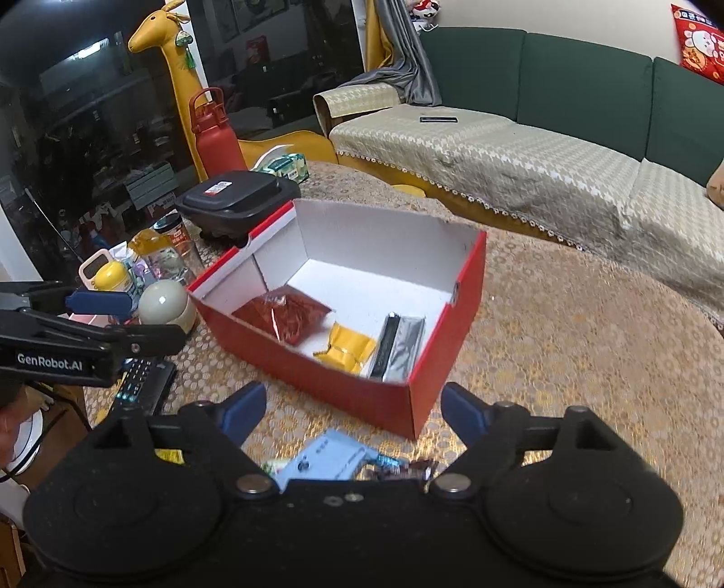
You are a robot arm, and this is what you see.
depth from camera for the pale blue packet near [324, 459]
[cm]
about 27.3 cm
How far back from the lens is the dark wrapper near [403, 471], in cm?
about 24.6 cm
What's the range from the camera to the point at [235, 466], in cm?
about 6.1 cm
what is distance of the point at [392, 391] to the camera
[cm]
about 23.6 cm
